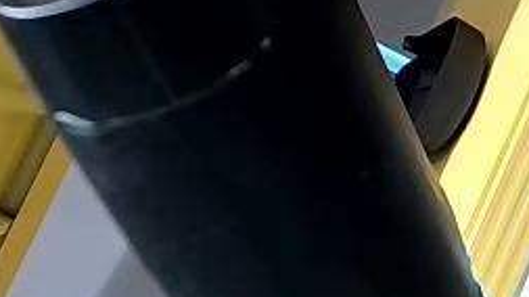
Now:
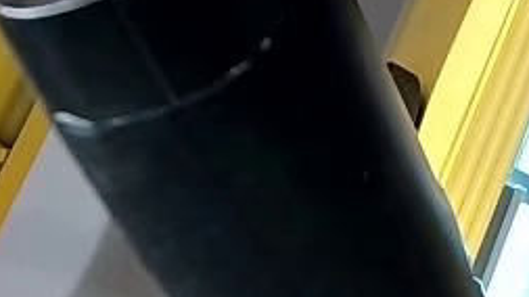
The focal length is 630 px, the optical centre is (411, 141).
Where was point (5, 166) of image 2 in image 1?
hidden
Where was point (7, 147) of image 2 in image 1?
hidden
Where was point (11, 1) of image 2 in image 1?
on the gripper
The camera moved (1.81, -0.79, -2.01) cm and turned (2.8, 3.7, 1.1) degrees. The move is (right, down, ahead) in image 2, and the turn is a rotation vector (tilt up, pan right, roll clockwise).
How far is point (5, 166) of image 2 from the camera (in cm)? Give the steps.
Same point in image 1: hidden, so can't triangulate
Estimated depth: about 67.0 cm
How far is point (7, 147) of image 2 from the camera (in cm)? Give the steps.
Same point in image 1: hidden, so can't triangulate
Estimated depth: about 66.1 cm
